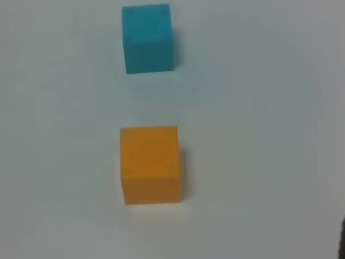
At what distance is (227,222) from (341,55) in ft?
0.611

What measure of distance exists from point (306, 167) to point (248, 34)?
14.0cm

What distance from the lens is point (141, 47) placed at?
1.426ft

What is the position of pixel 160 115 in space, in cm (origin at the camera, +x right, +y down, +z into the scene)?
(-0.9, -1.1, 43.3)

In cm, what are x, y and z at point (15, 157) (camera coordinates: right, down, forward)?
(-11.8, 2.1, 40.8)

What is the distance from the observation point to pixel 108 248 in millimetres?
366

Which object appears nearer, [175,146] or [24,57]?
[175,146]

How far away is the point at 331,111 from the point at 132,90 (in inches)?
6.13

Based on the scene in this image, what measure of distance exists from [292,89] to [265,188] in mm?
96

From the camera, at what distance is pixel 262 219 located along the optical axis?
1.250 feet

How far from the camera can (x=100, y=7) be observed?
0.508 metres

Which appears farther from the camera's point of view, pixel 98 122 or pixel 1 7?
pixel 1 7

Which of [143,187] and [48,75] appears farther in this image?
[48,75]

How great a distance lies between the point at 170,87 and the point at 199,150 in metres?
0.065

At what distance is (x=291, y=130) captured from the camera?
42.5 centimetres

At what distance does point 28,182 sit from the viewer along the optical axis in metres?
0.395

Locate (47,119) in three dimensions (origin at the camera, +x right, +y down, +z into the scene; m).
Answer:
(-0.099, -0.008, 0.430)

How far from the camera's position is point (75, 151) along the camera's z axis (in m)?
0.411

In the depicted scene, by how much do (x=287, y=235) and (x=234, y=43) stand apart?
0.180m

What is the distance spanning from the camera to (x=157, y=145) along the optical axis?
1.225 ft

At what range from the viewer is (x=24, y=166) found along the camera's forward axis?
0.403 meters
